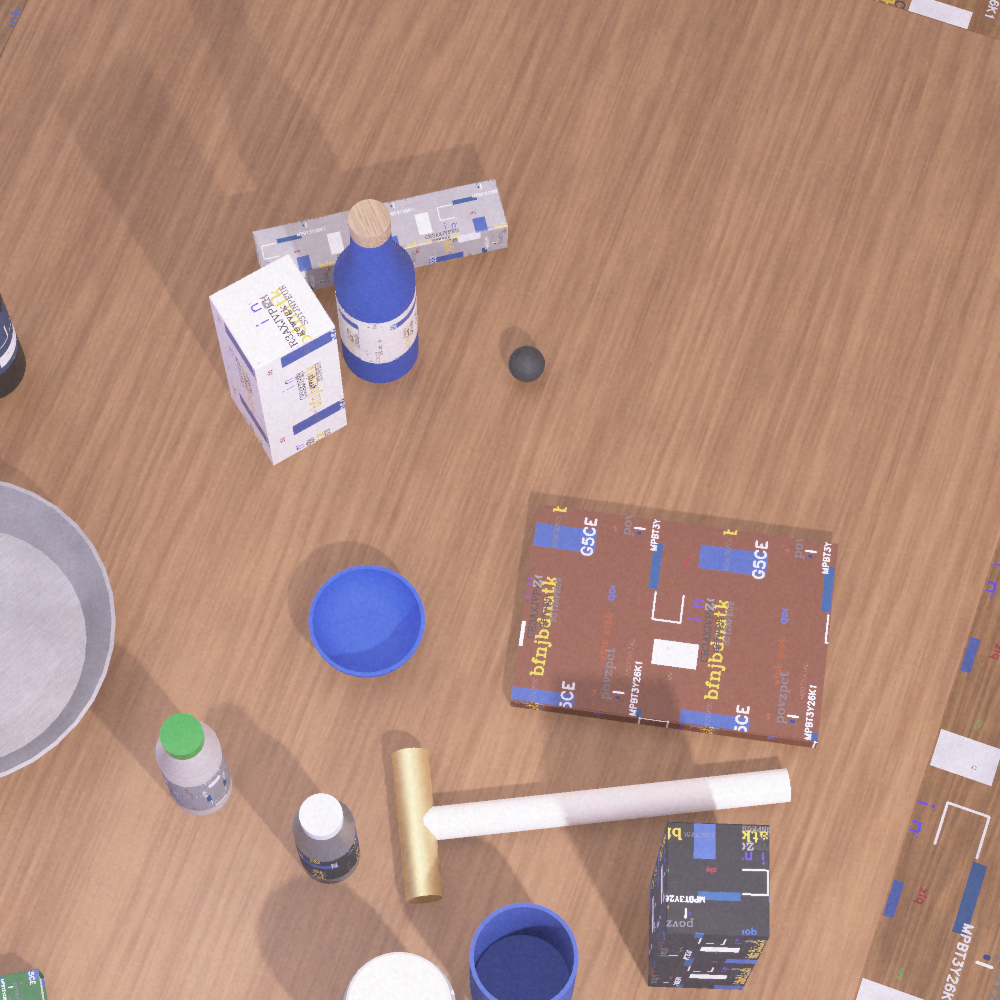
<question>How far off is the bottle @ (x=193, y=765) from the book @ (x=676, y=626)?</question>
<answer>1.3 ft</answer>
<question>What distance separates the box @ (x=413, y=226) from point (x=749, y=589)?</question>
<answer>1.3 ft</answer>
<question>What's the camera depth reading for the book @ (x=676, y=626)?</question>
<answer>6.7 ft</answer>
